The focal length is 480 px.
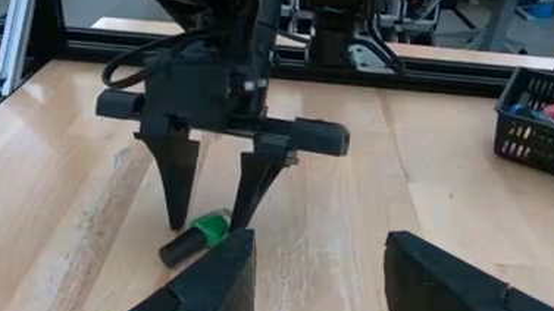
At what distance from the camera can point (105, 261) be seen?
0.324 meters

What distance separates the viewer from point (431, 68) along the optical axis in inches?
25.11

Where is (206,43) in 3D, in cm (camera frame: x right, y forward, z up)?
(-4.4, 29.9, 7.0)

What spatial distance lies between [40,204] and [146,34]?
1.138ft

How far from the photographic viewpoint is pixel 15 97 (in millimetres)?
512

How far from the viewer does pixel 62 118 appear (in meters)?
0.485

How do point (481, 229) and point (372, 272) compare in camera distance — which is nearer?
point (372, 272)

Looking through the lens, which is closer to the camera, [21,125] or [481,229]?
[481,229]

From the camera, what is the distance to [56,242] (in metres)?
0.335

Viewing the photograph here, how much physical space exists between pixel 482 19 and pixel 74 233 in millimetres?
3668

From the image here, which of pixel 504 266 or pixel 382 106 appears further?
pixel 382 106

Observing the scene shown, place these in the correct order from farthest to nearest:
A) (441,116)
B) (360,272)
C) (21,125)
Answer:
(441,116) → (21,125) → (360,272)

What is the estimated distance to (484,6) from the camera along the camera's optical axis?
349.9cm

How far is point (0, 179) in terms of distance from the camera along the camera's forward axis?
390 millimetres

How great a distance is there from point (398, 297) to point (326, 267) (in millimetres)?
248

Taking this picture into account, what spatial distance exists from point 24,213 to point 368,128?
34.1cm

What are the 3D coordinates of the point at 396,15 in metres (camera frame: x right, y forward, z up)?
(0.528, 2.127, 0.622)

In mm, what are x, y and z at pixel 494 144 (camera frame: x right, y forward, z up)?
(220, 482, 11)

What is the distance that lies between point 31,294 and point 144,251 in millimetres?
76

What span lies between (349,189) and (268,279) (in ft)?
0.427

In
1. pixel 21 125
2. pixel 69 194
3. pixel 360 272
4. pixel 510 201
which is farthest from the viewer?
pixel 21 125

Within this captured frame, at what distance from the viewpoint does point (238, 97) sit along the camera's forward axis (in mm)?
293

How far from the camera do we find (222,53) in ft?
0.956
